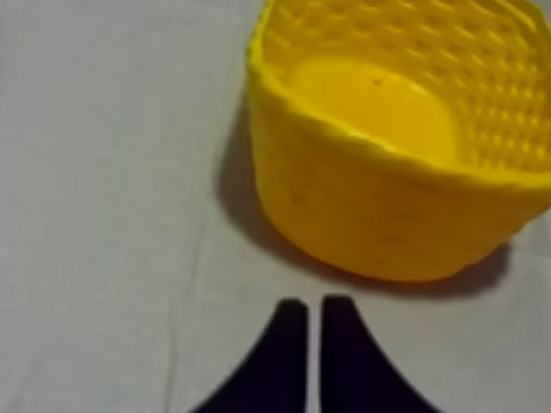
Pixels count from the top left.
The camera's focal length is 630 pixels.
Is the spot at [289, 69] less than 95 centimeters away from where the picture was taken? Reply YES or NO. YES.
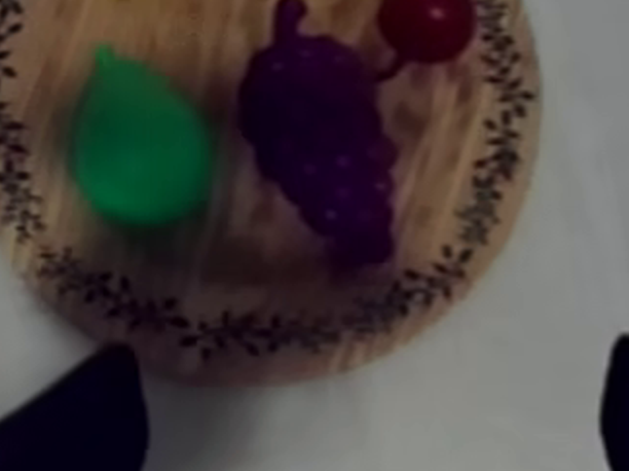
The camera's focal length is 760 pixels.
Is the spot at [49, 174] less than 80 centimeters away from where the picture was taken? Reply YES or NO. YES.
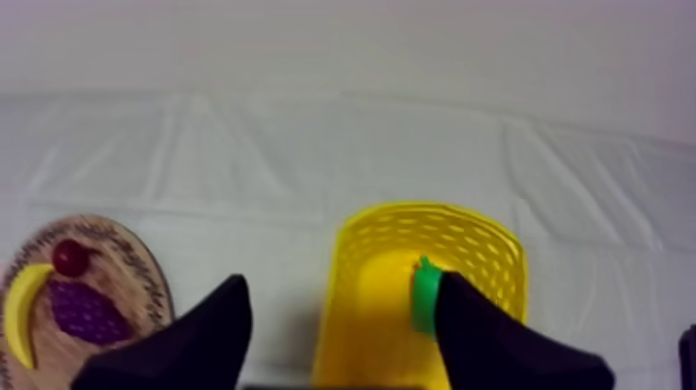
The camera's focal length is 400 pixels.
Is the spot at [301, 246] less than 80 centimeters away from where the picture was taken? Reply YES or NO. YES.
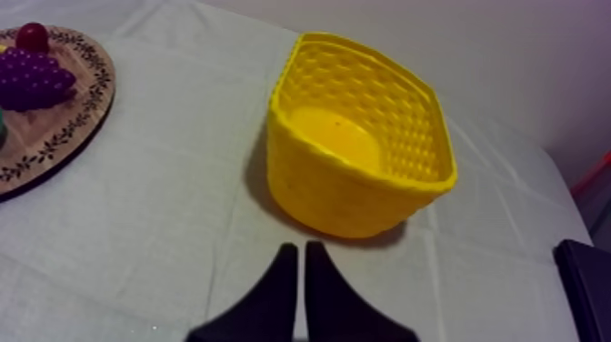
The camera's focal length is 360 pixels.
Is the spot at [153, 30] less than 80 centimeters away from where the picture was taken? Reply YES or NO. YES.
